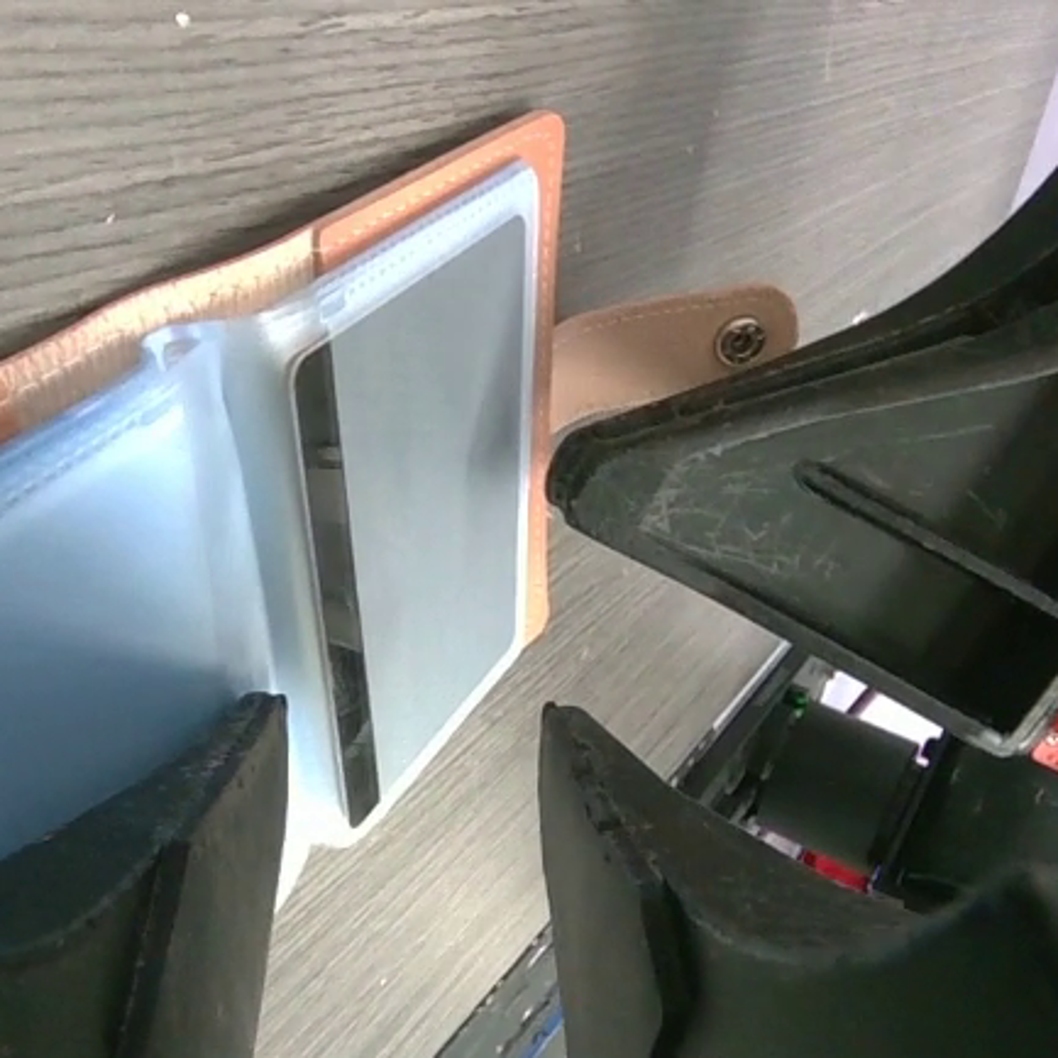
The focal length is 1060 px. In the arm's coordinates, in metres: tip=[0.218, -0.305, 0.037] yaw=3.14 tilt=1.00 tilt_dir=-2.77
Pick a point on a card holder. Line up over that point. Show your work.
Card holder: at (240, 536)
Going straight down, the gripper lands at: (341, 690)
Gap right in the picture ≈ -0.015 m
Gap up in the picture ≈ 0.031 m
Picture right, in the arm's axes = (cos(yaw), sin(yaw)) = (cos(3.14), sin(3.14)) = (-1.000, 0.002)
Picture up, in the arm's axes = (-sin(yaw), cos(yaw)) = (-0.002, -1.000)
Move = gap right × picture right + gap up × picture up = -0.015 × (-1.000, 0.002) + 0.031 × (-0.002, -1.000) = (0.015, -0.031) m
Goal = tip + move = (0.218, -0.305) + (0.015, -0.031) = (0.233, -0.336) m
Length of the move = √(0.015² + (-0.031)²) = 0.034 m
Lined up to begin with (within 0.02 m)? 0.034 ≥ 0.02, so no
